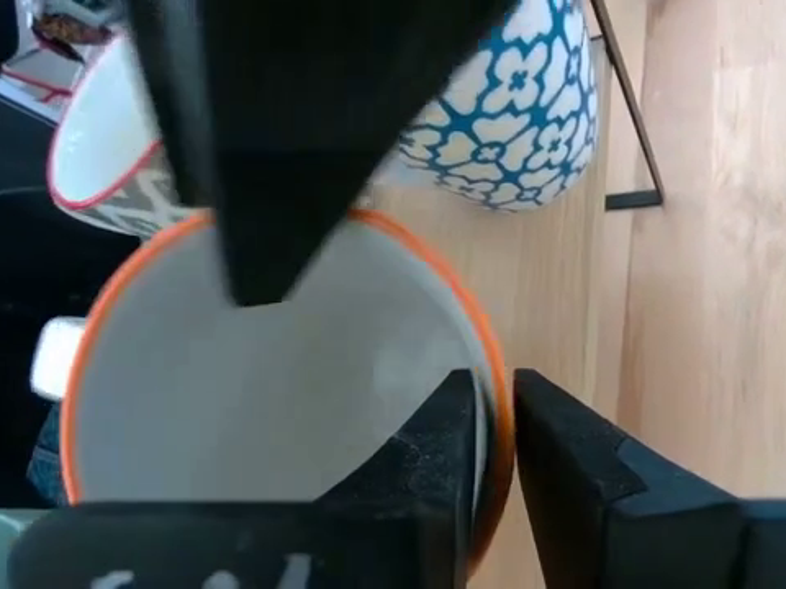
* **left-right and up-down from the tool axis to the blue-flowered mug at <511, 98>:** Right 0.7 cm, up 5.6 cm.
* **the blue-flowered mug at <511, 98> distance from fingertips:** 8.5 cm.
